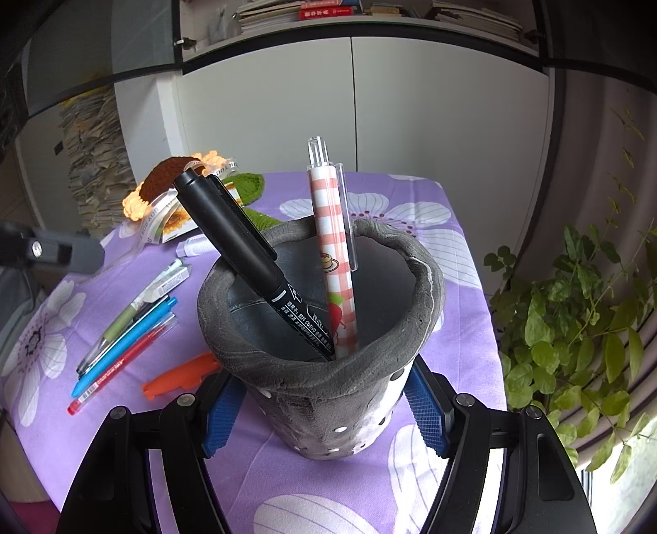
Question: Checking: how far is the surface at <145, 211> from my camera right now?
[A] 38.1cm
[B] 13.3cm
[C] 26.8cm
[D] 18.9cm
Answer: [C]

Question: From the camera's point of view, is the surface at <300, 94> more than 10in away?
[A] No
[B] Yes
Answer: [B]

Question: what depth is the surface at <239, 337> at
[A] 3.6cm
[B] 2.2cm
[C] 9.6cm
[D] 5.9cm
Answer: [D]

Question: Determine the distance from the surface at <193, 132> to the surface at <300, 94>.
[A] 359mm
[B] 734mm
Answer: [A]

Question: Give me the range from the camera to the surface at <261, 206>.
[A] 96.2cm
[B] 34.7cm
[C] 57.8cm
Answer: [B]

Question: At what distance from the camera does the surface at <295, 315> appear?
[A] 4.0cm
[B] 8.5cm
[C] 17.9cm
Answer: [B]

